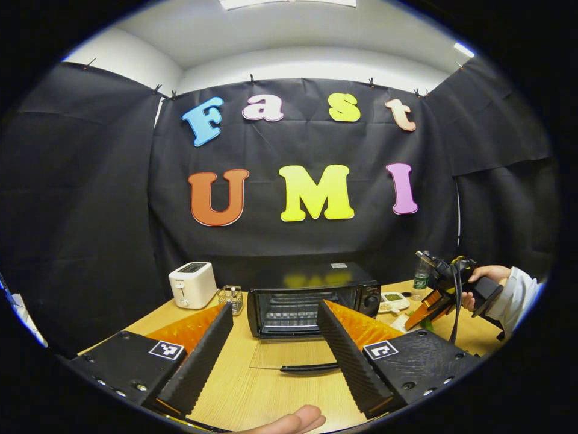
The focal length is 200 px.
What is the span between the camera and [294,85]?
2.944ft

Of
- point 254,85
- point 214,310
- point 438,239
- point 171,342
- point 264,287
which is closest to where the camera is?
point 171,342

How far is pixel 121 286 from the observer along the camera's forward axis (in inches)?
21.59

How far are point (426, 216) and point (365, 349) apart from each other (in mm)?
998

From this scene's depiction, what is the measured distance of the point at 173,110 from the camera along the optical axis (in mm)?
831

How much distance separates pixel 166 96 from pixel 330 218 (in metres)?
1.317

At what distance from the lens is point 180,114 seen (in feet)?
2.778

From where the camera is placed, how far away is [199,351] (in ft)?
0.214

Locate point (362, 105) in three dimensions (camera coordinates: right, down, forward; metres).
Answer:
(0.442, -0.742, 0.888)

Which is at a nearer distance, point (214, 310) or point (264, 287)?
point (214, 310)

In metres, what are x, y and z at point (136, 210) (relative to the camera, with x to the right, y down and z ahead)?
(-0.711, -0.039, 0.696)

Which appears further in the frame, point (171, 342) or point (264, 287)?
point (264, 287)

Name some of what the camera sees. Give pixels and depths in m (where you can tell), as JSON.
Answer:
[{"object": "pale wooden table", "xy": [256, 386]}, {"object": "black electric oven", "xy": [313, 298]}, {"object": "white toaster", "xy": [192, 284], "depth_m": 0.536}]

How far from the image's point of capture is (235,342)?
39.3 cm

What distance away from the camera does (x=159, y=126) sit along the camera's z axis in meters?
0.795

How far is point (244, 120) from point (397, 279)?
3.964 feet

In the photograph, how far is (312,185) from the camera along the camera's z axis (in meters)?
0.857

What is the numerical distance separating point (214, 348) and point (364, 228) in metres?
0.830
